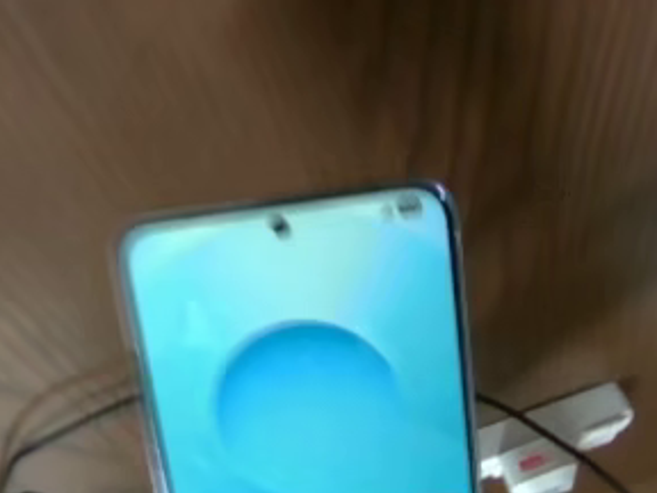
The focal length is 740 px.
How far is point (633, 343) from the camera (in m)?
0.497
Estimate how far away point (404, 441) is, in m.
0.159
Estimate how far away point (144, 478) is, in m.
0.476
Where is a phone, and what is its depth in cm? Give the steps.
Position in the image: (295, 297)
Endpoints: (153, 458), (470, 418)
Apparent size = √((470 − 153)² + (458 − 418)²) = 320 px
True size ≈ 6.9 cm
Depth = focal length × true size / apparent size = 740 × 6.9 / 320 = 16.0 cm
